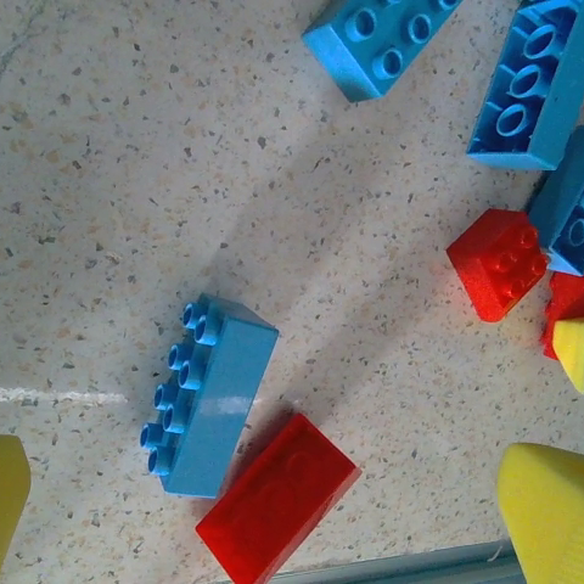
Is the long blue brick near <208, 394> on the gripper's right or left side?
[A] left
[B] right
[A]
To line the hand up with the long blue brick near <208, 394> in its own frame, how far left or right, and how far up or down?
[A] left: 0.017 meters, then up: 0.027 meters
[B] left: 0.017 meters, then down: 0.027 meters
[B]
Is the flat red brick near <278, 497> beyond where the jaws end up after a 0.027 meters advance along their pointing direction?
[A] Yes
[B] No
[A]
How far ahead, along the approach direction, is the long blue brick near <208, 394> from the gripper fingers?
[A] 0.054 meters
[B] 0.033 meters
[A]
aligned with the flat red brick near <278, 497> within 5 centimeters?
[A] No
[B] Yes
[A]
